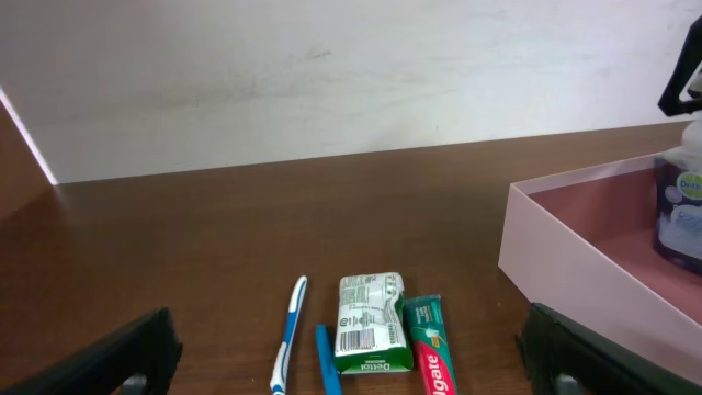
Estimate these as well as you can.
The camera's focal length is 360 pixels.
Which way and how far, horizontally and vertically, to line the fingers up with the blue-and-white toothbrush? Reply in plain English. The in-plane displacement between the gripper axis and the blue-and-white toothbrush amounts to 2.1 inches left and 6.2 inches down.
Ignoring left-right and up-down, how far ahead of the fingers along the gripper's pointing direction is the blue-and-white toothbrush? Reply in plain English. The blue-and-white toothbrush lies ahead of the gripper tips, along the gripper axis, by 4.0 inches.
